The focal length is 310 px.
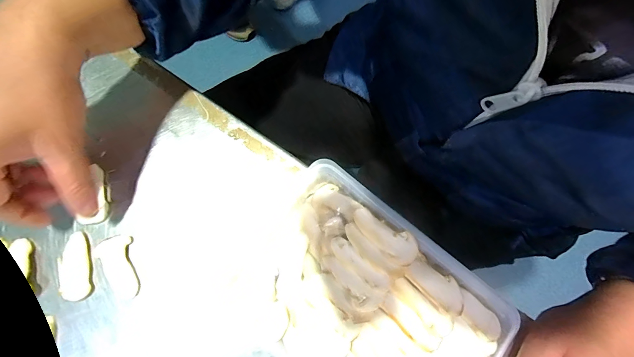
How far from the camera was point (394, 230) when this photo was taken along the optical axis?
9.95 inches

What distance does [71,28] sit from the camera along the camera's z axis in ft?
0.62

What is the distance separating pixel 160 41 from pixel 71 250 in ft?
0.62

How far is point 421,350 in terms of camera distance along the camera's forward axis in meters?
0.23

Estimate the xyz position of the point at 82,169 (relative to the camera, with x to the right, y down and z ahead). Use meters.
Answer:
(-0.169, -0.006, 0.222)

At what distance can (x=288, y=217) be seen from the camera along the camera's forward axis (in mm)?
266

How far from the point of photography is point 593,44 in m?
0.14

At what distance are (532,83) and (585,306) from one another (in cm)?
22.4

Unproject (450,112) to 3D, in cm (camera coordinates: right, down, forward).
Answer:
(9.2, -4.6, 21.2)

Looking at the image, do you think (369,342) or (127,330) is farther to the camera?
(127,330)

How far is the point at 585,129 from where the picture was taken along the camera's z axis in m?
0.13

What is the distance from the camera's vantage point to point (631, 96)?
0.368 feet

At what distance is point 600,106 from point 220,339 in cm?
28.8

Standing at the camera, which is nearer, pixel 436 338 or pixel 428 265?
pixel 436 338

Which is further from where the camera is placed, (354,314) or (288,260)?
(288,260)

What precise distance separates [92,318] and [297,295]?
0.561ft

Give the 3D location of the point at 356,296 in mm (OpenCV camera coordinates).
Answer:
(30, 91, 237)

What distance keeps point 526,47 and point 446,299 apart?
0.607 ft

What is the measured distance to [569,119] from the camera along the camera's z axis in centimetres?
13.1

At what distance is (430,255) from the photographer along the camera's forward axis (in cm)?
26.0

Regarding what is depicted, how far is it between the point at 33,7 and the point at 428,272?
0.32 m
